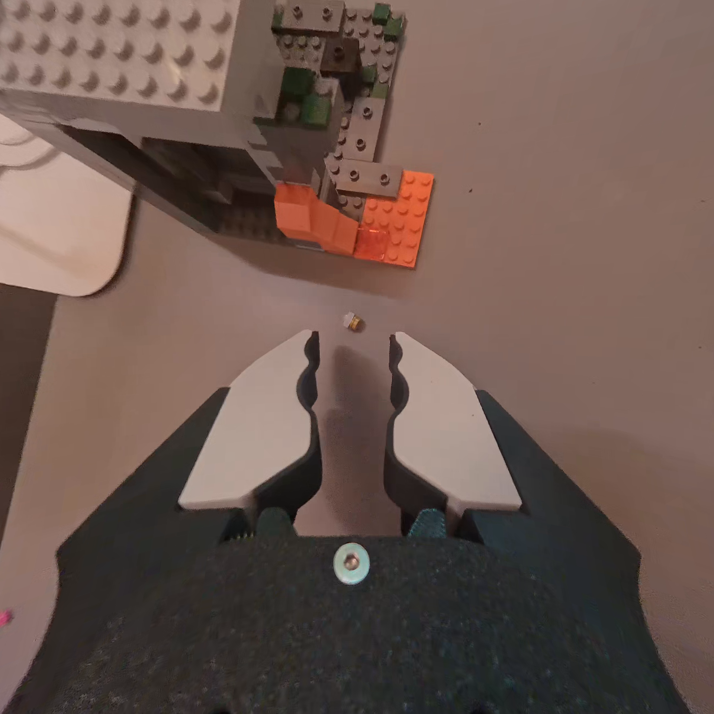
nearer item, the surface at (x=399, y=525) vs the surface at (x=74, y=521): The surface at (x=399, y=525)
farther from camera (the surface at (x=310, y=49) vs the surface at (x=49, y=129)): The surface at (x=310, y=49)
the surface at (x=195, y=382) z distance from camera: 7 in
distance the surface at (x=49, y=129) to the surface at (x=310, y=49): 5 in
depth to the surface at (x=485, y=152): 6 in
